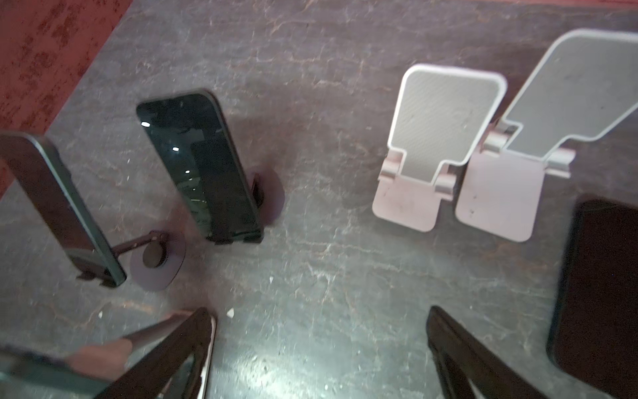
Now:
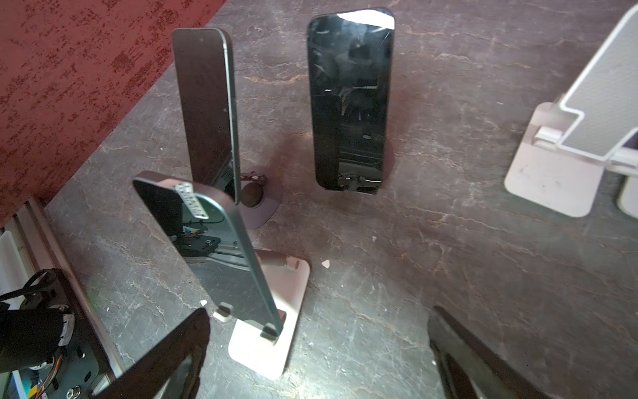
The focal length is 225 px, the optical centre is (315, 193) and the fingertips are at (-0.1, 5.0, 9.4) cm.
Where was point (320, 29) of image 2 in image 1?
[153, 112]
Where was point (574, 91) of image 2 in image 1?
[393, 135]
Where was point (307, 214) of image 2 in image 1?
[210, 265]
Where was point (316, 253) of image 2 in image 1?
[221, 304]
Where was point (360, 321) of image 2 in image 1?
[263, 363]
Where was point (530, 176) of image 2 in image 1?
[391, 198]
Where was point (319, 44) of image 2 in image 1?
[155, 125]
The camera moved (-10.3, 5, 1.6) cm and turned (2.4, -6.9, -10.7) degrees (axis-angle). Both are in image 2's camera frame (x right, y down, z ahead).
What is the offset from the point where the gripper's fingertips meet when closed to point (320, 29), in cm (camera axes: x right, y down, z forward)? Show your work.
Same point in image 1: (153, 112)
Lens distortion: small
Without the rotation = (153, 112) rotated by (-2.4, 6.9, 10.7) degrees = (208, 104)
Shift in x = 208 − 320 = -112 px
Pixels from centre = 208 − 315 = -107 px
Depth = (focal length × move right − pixels from centre × move ahead) ÷ shift = (225 × (-10.3) − (-107) × 1.6) ÷ (-112) = (-2317.5 − (-171.2)) ÷ (-112) = -2146.3 ÷ (-112) = 19.2 cm
Right of the camera ≈ 0.5 cm
Down from the camera ≈ -13.1 cm
Offset = (right, down, depth) − fingertips = (0.5, -13.1, 19.2) − (-0.1, 5.0, 9.4) = (0.6, -18.1, 9.8) cm
If I closed now, would that point be between the fingertips? no
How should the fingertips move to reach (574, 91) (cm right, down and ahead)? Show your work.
Same point in image 1: (393, 135)
Lens distortion: small
Without the rotation = (393, 135) rotated by (-2.4, 6.9, 10.7) degrees = (433, 161)
Shift in x = 433 − 574 = -141 px
Pixels from centre = 433 − 315 = 118 px
Depth = (focal length × move right − pixels from centre × move ahead) ÷ shift = (225 × (-10.3) − 118 × 1.6) ÷ (-141) = (-2317.5 − 188.8) ÷ (-141) = -2506.3 ÷ (-141) = 17.8 cm
Right of the camera ≈ 20.6 cm
Down from the camera ≈ -7.5 cm
Offset = (right, down, depth) − fingertips = (20.6, -7.5, 17.8) − (-0.1, 5.0, 9.4) = (20.7, -12.5, 8.4) cm
If I closed now, would that point be between the fingertips? no
